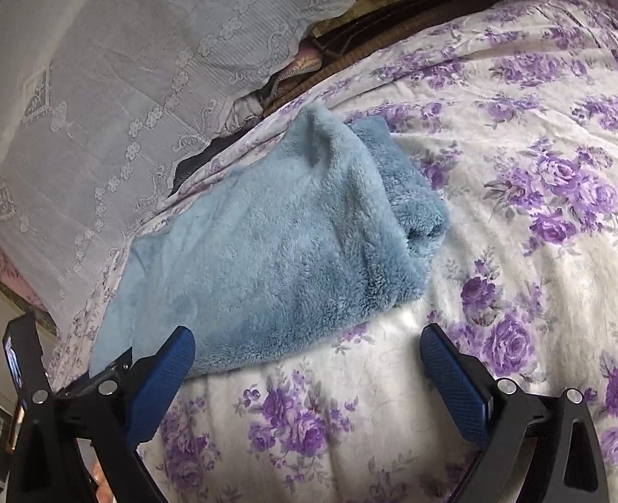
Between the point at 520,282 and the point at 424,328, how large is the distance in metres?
0.04

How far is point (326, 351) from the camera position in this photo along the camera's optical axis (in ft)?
0.41

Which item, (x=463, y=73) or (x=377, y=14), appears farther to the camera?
(x=377, y=14)

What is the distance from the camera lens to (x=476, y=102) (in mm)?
153

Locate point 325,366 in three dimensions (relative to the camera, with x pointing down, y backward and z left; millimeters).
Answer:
(52, -119, -7)

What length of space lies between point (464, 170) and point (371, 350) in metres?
0.11

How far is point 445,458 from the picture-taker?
0.218 ft

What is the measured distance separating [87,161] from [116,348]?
1.998 ft

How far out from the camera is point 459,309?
0.323ft

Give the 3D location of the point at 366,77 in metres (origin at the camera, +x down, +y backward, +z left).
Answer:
(-0.182, -0.248, -0.060)

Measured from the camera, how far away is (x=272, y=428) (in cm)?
11.0

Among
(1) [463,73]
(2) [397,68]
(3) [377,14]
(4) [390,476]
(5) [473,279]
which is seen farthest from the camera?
(3) [377,14]

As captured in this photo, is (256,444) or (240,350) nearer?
(256,444)

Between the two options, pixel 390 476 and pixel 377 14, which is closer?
pixel 390 476

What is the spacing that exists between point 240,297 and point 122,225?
750 mm

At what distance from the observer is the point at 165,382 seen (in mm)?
78

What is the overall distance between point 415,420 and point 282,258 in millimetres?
103

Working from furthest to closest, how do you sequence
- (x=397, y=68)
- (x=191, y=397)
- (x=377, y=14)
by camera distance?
(x=377, y=14), (x=397, y=68), (x=191, y=397)

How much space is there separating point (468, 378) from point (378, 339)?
4.8 cm

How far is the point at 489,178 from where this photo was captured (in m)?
0.12

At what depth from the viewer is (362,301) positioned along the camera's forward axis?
112 mm

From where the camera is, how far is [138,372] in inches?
2.79

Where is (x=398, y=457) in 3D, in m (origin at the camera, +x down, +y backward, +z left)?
(0.073, -0.075, -0.032)
